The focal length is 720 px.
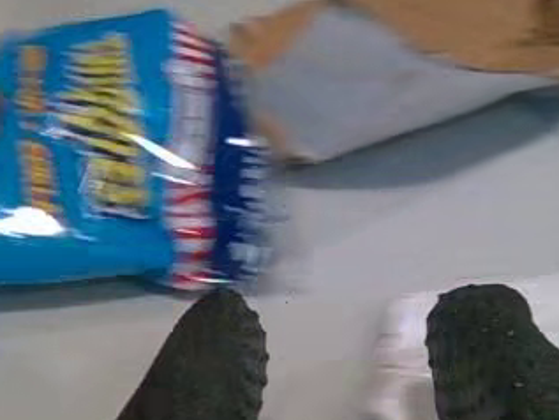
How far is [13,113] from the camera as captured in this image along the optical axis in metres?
0.190

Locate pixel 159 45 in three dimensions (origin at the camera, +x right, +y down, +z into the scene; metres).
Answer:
(-0.034, -0.047, 0.210)

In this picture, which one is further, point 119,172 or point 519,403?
point 119,172

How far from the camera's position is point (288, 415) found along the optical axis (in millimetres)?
146

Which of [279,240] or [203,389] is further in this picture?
[279,240]

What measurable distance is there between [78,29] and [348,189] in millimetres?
95

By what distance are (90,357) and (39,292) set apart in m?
0.031

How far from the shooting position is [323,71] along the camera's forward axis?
0.195 metres

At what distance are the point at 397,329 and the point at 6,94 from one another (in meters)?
0.122

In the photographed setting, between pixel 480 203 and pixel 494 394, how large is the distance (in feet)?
0.483

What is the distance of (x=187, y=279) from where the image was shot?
0.577 ft

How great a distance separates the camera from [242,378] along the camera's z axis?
80mm

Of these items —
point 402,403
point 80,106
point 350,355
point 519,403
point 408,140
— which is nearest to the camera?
point 519,403

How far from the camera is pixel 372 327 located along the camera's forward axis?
0.171 m

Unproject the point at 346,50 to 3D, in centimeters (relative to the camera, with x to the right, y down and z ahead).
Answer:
(1.7, -4.0, 18.7)

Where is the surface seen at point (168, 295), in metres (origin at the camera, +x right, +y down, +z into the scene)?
(-0.029, 0.023, 0.184)

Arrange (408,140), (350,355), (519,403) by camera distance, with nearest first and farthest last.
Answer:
1. (519,403)
2. (350,355)
3. (408,140)

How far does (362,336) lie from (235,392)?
97 mm

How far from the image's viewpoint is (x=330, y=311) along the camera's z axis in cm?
17.7

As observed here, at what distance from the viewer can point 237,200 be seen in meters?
0.181

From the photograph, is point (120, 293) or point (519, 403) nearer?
point (519, 403)

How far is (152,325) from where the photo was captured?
17.4 centimetres

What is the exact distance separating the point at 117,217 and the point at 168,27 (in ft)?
0.226
